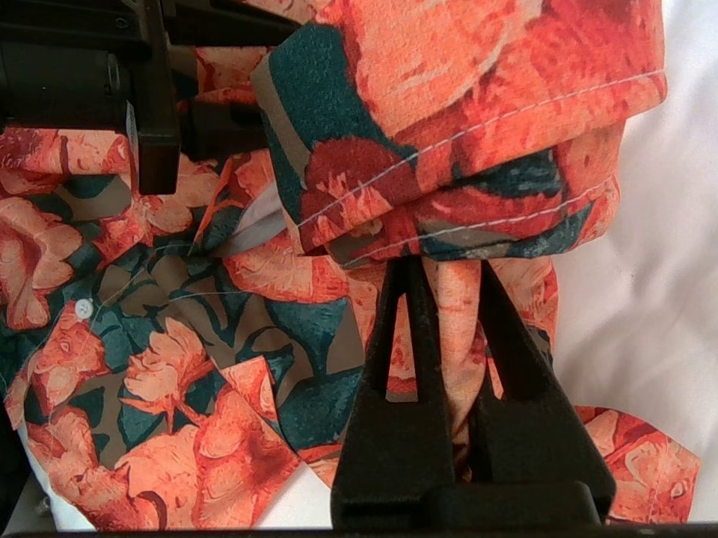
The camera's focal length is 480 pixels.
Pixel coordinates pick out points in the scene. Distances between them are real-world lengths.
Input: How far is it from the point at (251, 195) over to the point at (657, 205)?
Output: 0.225 metres
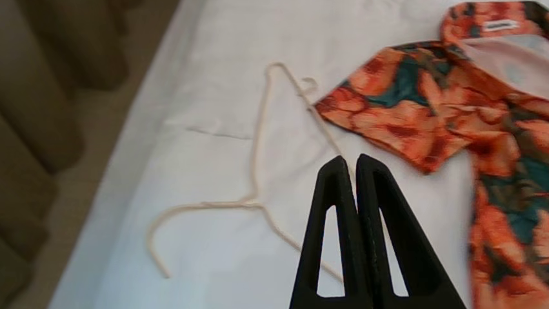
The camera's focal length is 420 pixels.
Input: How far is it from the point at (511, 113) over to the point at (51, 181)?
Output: 1.057 metres
